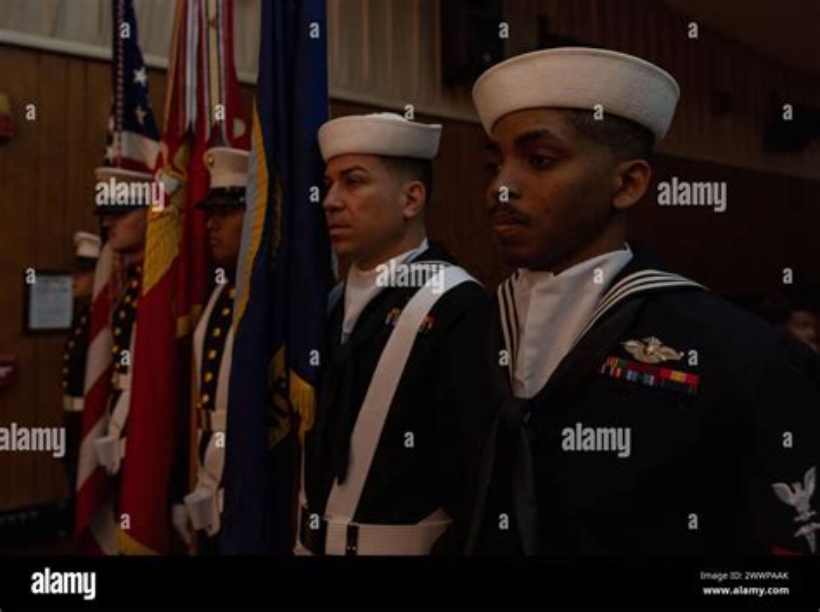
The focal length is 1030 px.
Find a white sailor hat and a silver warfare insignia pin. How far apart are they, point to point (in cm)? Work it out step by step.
White sailor hat: at (578, 87), depth ≈ 131.0 cm
Silver warfare insignia pin: at (651, 350), depth ≈ 127.8 cm
Gap across the image ≈ 34.2 cm
Depth gap = 131.0 - 127.8 = 3.2 cm
Total distance = √(gap across the image² + depth gap²) = √(34.2² + 3.2²) = 34.3 cm
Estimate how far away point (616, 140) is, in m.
1.319
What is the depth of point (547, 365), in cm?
132.9
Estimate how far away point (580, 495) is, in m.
1.292
